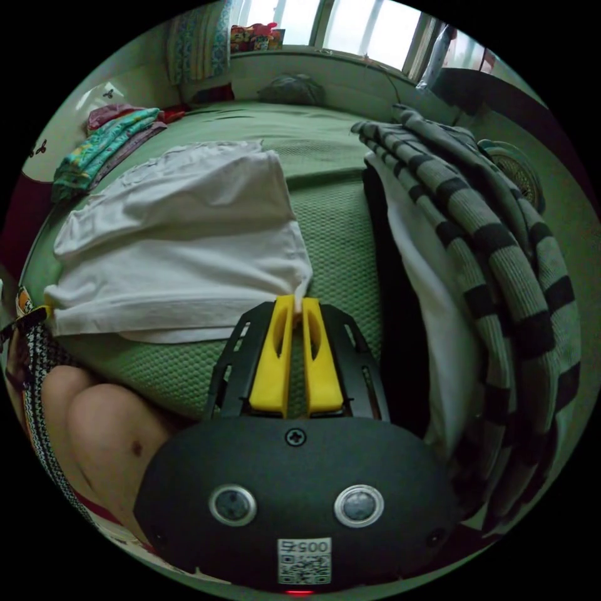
What distance separates pixel (258,191) from the camera?
=> Approximately 185 millimeters
Give the depth of pixel (457,351) relative to the camera.
=> Approximately 52 millimeters
Along the viewing direction, how far away is pixel (313,241)?
=> Approximately 204 millimeters
